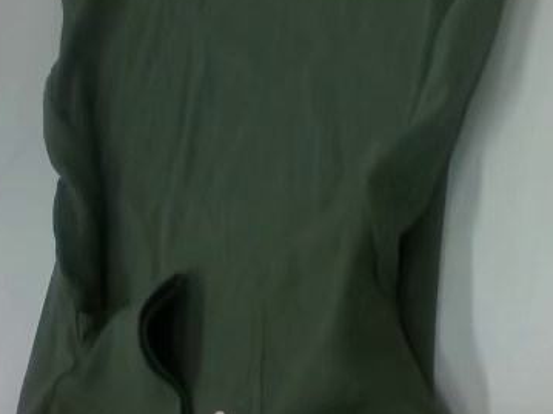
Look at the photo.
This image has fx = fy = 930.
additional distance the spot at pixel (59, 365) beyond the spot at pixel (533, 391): 267 millimeters
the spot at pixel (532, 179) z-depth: 280 millimeters
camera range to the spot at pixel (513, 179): 286 millimeters
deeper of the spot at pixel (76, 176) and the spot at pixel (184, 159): the spot at pixel (76, 176)
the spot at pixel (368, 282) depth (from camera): 316 millimeters
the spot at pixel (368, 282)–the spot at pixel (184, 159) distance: 200 millimeters
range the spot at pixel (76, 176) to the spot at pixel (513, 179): 375 millimeters
